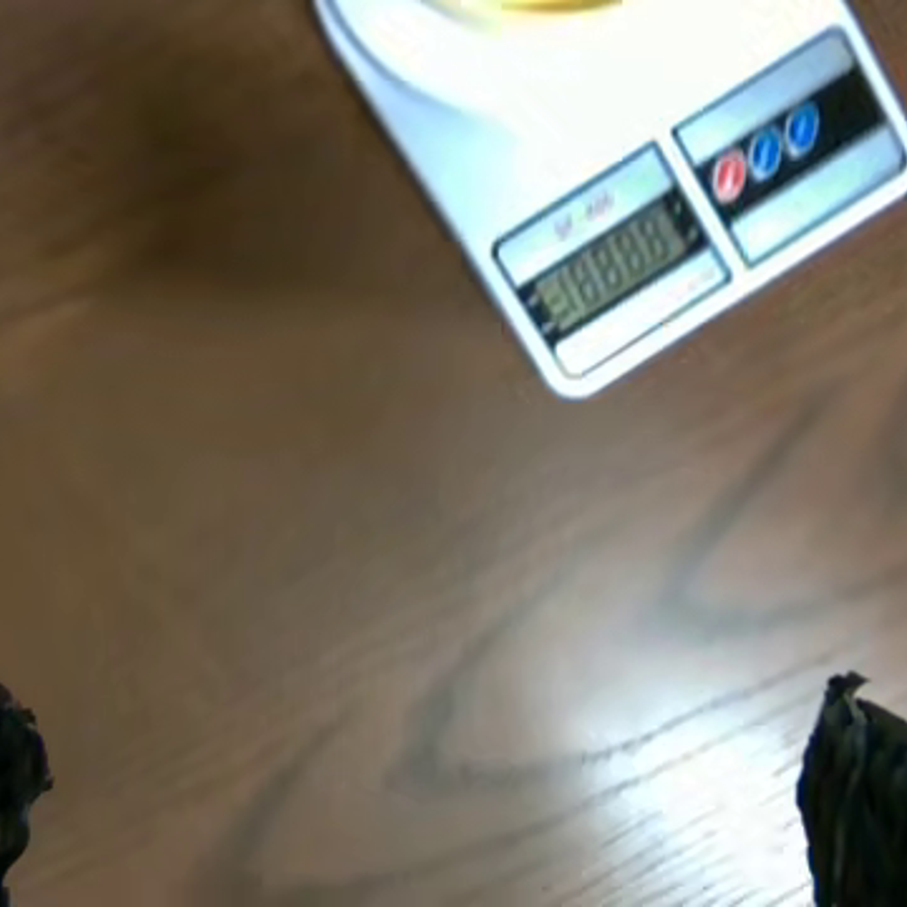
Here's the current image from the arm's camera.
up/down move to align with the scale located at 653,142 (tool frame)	up: 2 in
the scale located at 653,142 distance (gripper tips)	9 in
